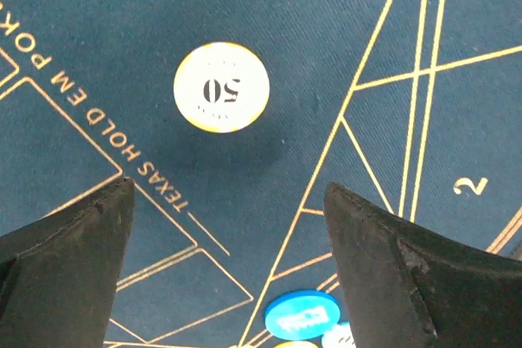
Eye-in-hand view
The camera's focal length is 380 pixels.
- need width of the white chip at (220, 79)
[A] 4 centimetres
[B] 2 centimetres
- A
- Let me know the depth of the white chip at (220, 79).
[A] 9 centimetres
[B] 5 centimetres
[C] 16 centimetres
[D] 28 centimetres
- C
